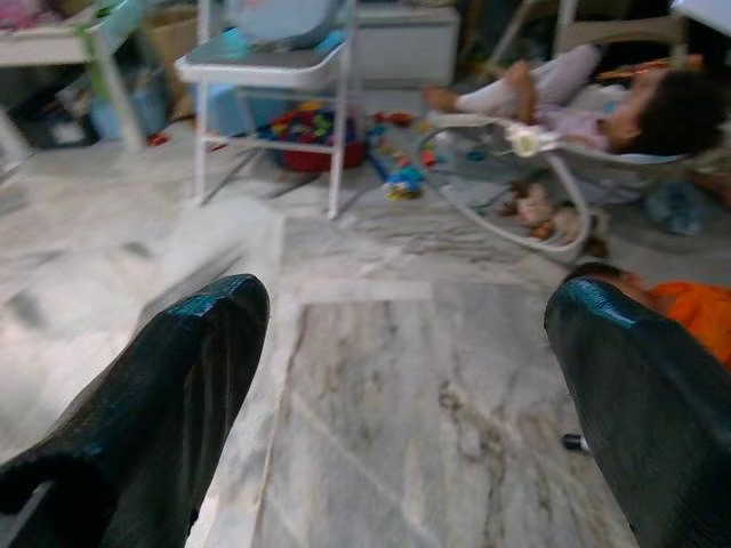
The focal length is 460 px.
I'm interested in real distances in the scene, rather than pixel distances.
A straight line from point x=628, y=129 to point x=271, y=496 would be 1034 mm long.
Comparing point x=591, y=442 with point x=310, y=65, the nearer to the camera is point x=591, y=442.
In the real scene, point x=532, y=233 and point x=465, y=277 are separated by 259 mm, point to point.
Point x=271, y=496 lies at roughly 779 mm from the camera.
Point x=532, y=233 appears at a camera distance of 1246 mm.
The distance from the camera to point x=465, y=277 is 1140 mm.
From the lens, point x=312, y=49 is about 1178 mm away.
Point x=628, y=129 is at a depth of 1012 mm.
